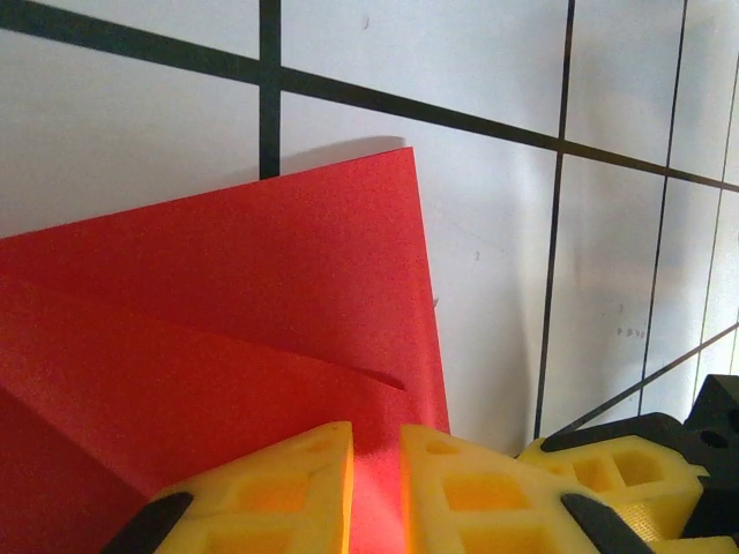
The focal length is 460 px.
Next: pixel [588, 432] or the creased paper at [231, 300], which is closer to the camera?
Answer:
the creased paper at [231, 300]
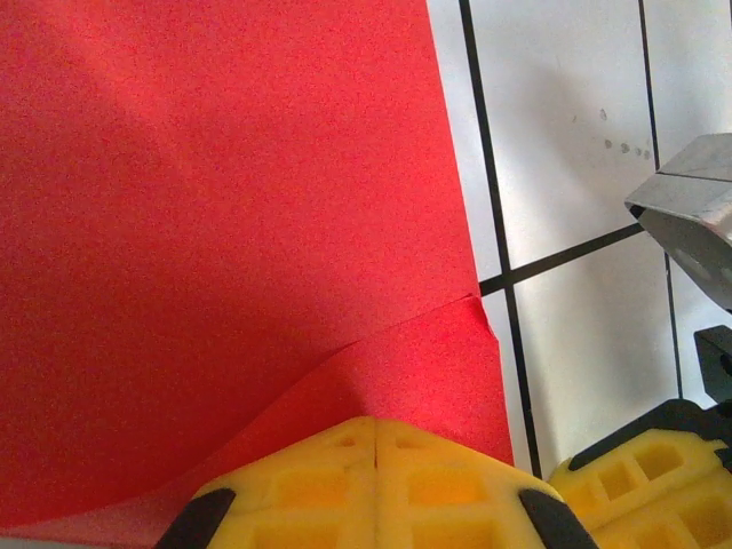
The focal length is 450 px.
Next: pixel [74, 106] or pixel [334, 235], which is closer to the camera?
Answer:
pixel [74, 106]
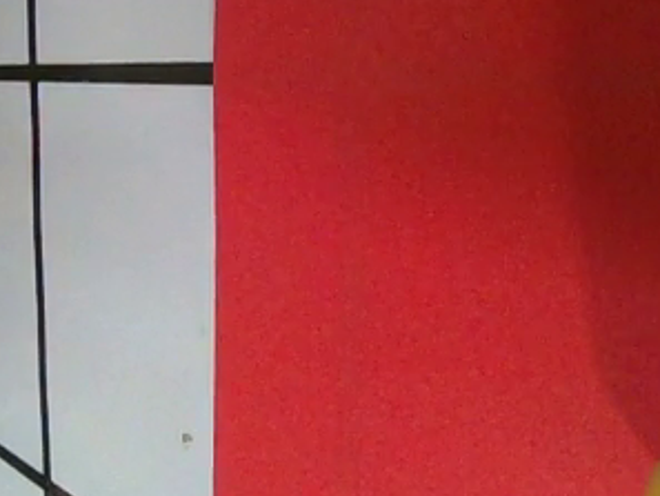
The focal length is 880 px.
Next: pixel [103, 143] or the red paper at [556, 274], which is closer to the camera?
Answer:
the red paper at [556, 274]
